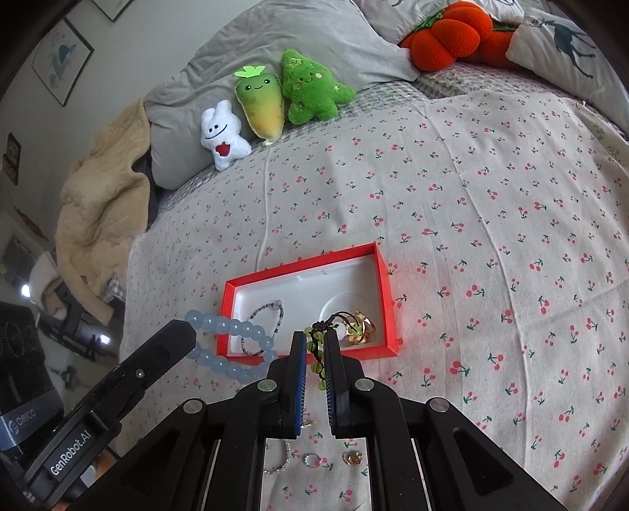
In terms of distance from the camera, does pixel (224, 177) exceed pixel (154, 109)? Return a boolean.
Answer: False
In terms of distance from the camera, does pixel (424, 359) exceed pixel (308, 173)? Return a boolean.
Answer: False
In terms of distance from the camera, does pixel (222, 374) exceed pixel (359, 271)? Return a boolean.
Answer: True
